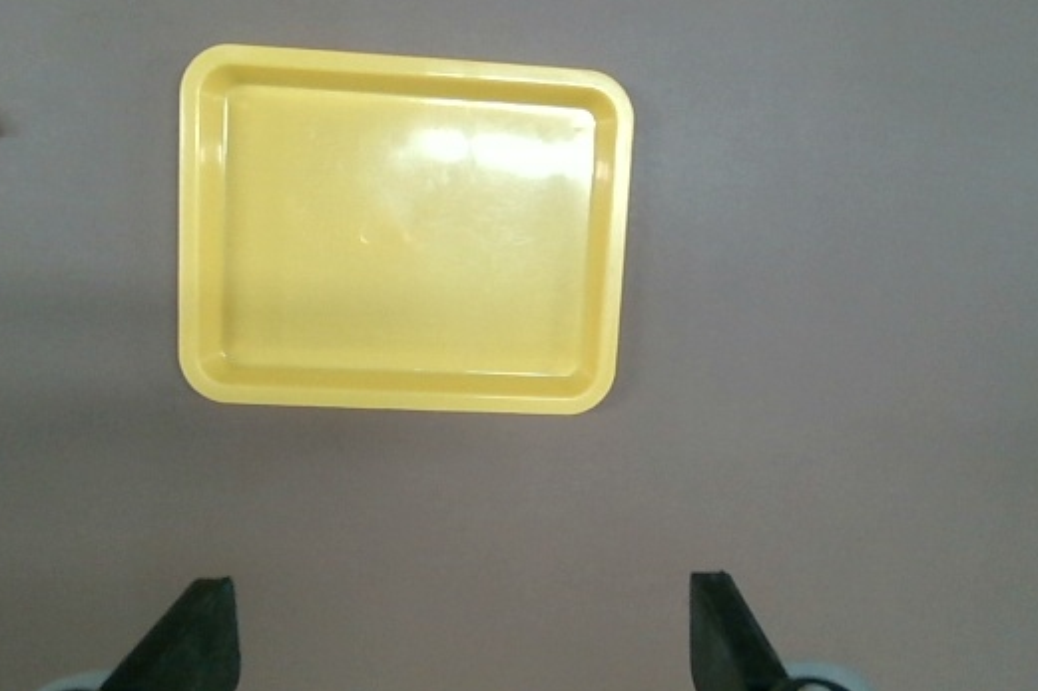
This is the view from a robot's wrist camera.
Query: I need the width of the yellow tray.
Result: 33.3 centimetres or so.
Query: the depth at the yellow tray?
Result: I'd say 60.4 centimetres.
